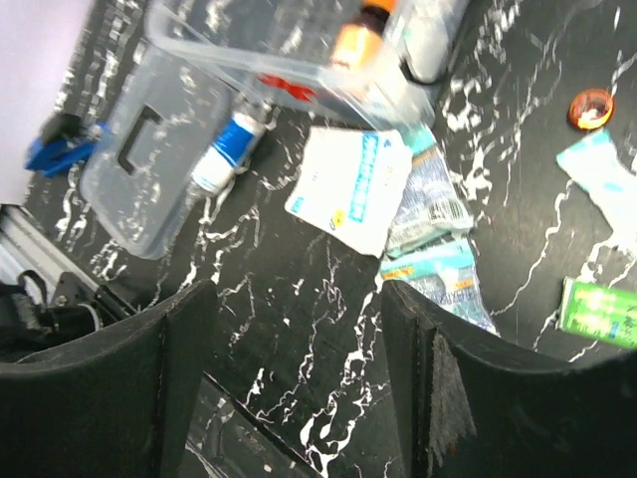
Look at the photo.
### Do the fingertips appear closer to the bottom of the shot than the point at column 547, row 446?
No.

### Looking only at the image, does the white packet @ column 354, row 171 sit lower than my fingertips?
No.

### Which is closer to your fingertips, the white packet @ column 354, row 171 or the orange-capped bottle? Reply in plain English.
Looking at the white packet @ column 354, row 171 and the orange-capped bottle, the one closer to the robot's fingers is the white packet.

